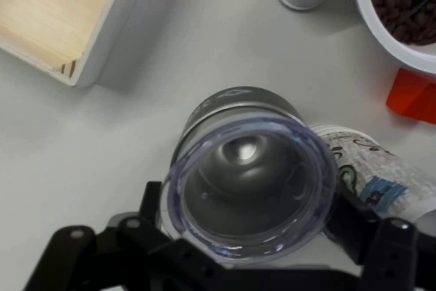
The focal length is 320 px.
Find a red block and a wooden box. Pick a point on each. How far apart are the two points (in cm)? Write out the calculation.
Red block: pixel (422, 98), depth ≈ 24.7 cm
Wooden box: pixel (48, 25), depth ≈ 25.3 cm
Gap in the image plane ≈ 29.6 cm
Depth gap = 25.3 − 24.7 = 0.6 cm
Distance = √(gap in the image plane² + depth gap²) = √(29.6² + 0.6²) = 29.6 cm
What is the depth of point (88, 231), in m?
0.110
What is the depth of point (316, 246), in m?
0.320
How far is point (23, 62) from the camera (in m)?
0.262
